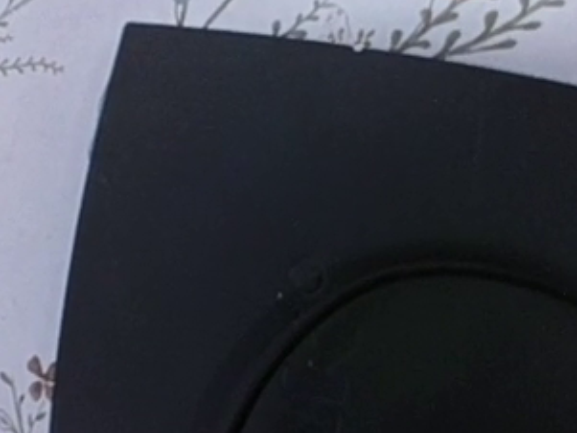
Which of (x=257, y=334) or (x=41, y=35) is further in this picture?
(x=41, y=35)

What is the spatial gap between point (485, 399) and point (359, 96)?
1.86 inches

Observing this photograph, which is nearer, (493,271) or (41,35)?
(493,271)

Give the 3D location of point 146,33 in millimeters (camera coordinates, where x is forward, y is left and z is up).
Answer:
(110, 25, 32)

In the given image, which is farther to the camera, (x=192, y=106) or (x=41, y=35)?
(x=41, y=35)

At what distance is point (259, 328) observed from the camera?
0.098 m

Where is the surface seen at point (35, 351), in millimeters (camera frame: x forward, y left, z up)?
(149, 62, -31)

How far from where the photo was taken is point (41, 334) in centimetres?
14.8

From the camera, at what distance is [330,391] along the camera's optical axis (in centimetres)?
9.3

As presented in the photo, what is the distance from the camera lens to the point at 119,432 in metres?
0.106

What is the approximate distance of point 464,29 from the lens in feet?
0.382

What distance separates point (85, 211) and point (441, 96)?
0.063 metres

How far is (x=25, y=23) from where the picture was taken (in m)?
0.156

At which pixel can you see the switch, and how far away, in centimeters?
[369, 261], 9.2 centimeters

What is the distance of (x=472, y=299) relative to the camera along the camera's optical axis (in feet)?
0.285

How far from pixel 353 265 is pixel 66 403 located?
0.193 feet

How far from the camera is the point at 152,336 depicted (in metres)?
0.105
